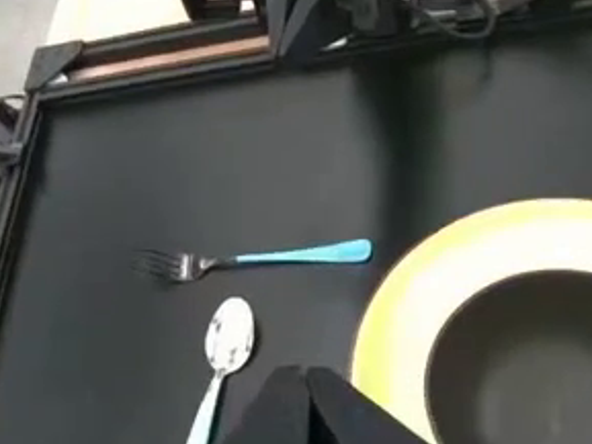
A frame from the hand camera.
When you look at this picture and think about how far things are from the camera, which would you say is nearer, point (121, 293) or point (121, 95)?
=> Point (121, 293) is closer.
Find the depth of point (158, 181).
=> Maybe 24.6 inches.
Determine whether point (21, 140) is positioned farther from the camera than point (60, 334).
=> yes
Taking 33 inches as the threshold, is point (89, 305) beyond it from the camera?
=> no
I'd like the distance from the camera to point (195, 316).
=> The depth is 21.2 inches.
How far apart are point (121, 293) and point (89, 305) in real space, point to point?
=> ~1.3 inches
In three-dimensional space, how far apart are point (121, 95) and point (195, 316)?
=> Close to 10.9 inches.
